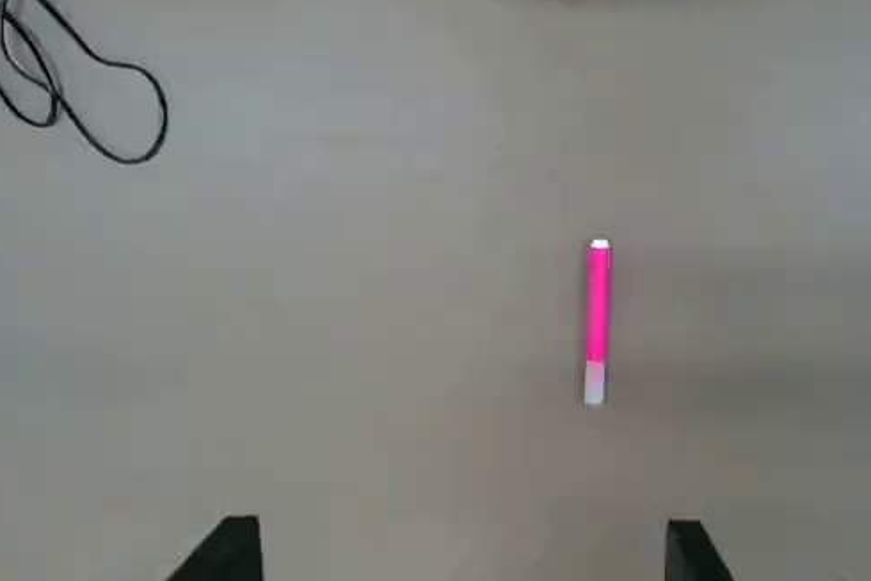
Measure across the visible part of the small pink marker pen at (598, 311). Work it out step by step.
Real span ≈ 13.4 cm
Endpoints: (595, 406), (601, 239)
Apparent span = √((601 - 595)² + (406 - 239)²) = 167 px
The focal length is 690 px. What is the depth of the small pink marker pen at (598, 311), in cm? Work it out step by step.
Depth = focal length · real span / apparent span = 690 · 13.4 / 167 = 55.4 cm
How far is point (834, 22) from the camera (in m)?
0.513
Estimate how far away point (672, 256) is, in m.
0.545
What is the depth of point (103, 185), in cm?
55.2
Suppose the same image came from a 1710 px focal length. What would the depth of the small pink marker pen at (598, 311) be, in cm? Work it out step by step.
Depth = focal length · real span / apparent span = 1710 · 13.4 / 167 = 137.2 cm
